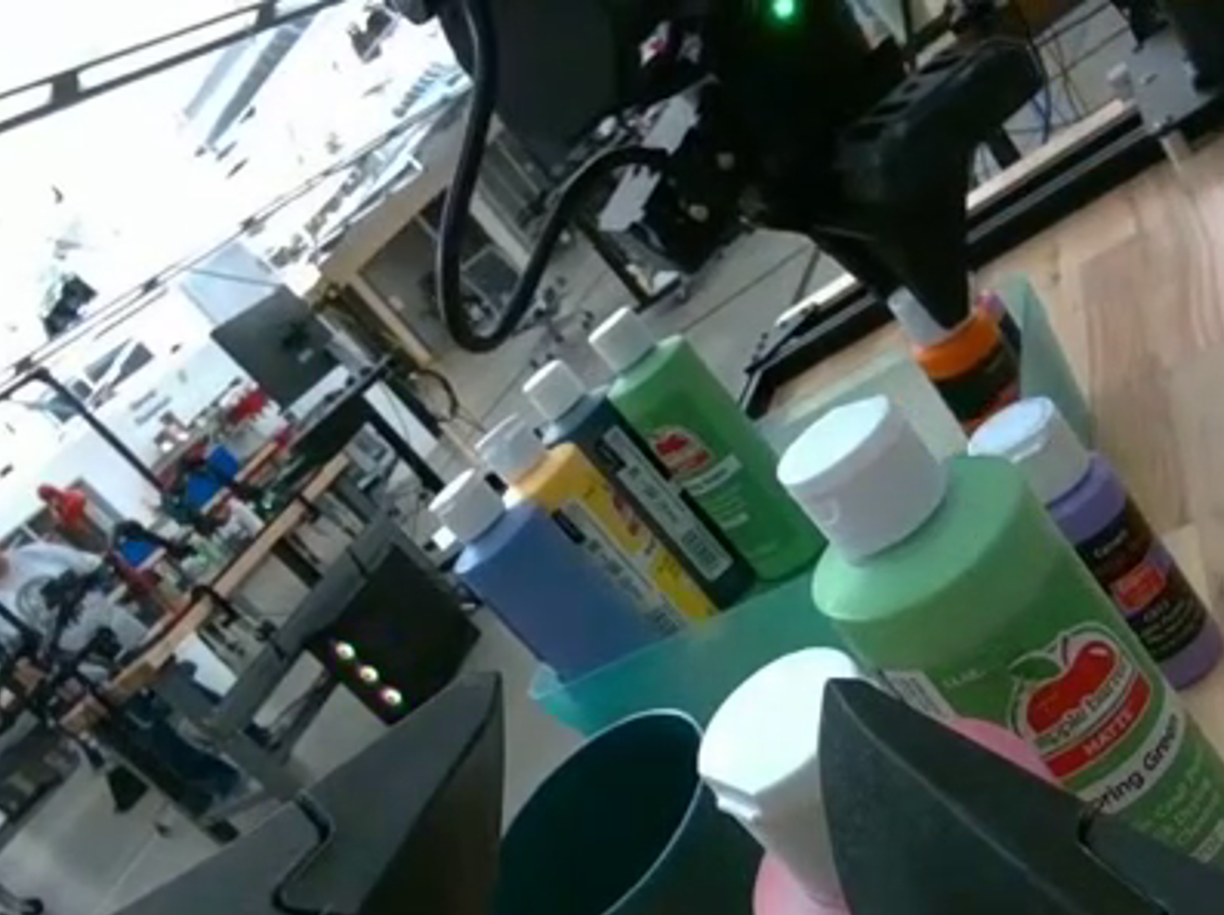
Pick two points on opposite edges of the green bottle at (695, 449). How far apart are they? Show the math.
True size ≈ 5.0 cm
Opposite edges: (669, 471), (744, 412)
Apparent size = √((744 − 669)² + (471 − 412)²) = 95 px
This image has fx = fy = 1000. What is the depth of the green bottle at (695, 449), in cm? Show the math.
Distance = focal length × true size / apparent size = 1000 × 5.0 / 95 = 52.6 cm
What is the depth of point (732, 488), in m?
0.517
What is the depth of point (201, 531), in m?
3.152
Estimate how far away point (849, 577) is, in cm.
20.0
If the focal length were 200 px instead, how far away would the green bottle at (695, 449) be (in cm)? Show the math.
Distance = focal length × true size / apparent size = 200 × 5.0 / 95 = 10.5 cm
